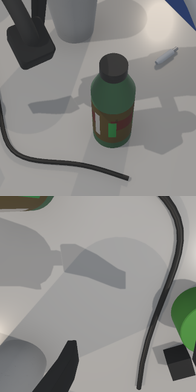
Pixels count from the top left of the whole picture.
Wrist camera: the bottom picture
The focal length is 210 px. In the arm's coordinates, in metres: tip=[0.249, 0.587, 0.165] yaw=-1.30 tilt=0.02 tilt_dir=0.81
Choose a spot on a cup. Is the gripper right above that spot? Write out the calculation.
Cup: at (0, 385)
Spot straight below the gripper: (130, 295)
Gap right in the picture ~ -0.107 m
Gap up in the picture ~ -0.050 m
Picture right, in the arm's axes = (cos(yaw), sin(yaw)) = (cos(-1.30), sin(-1.30)) = (0.267, -0.964)
Picture up, in the arm's axes = (-sin(yaw), cos(yaw)) = (0.964, 0.267)
Move = gap right * picture right + gap up * picture up = -0.107 * (0.267, -0.964) + (-0.050) * (0.964, 0.267) = (-0.077, 0.090) m
Target = tip + move = (0.249, 0.587) + (-0.077, 0.090) = (0.172, 0.677) m
Distance to move = sqrt((-0.077)**2 + 0.090**2) = 0.118 m
Lined up (within 0.02 m)? 0.118 >= 0.02, so no
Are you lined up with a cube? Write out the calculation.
Cube: at (179, 362)
Spot straight below the gripper: (130, 295)
Gap right in the picture ~ 0.052 m
Gap up in the picture ~ -0.064 m
Picture right, in the arm's axes = (cos(yaw), sin(yaw)) = (cos(-1.30), sin(-1.30)) = (0.267, -0.964)
Picture up, in the arm's axes = (-sin(yaw), cos(yaw)) = (0.964, 0.267)
Move = gap right * picture right + gap up * picture up = 0.052 * (0.267, -0.964) + (-0.064) * (0.964, 0.267) = (-0.048, -0.067) m
Target = tip + move = (0.249, 0.587) + (-0.048, -0.067) = (0.201, 0.520) m
Distance to move = sqrt((-0.048)**2 + (-0.067)**2) = 0.082 m
Lined up (within 0.02 m)? 0.082 >= 0.02, so no
